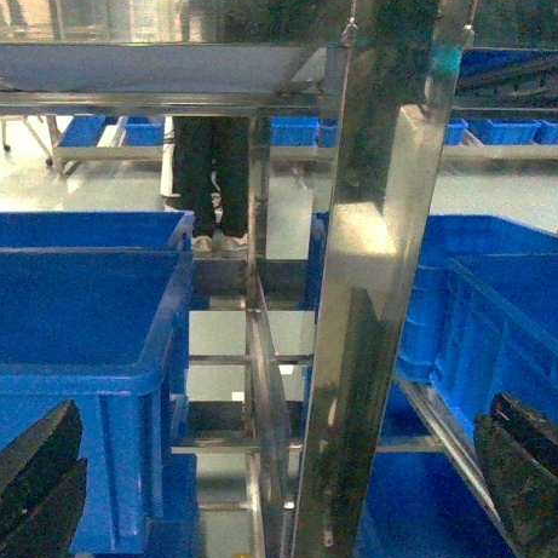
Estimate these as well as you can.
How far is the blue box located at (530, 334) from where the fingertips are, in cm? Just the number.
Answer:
38.9
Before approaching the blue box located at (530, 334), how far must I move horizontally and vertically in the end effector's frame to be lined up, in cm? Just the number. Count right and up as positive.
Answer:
23.4, -16.8
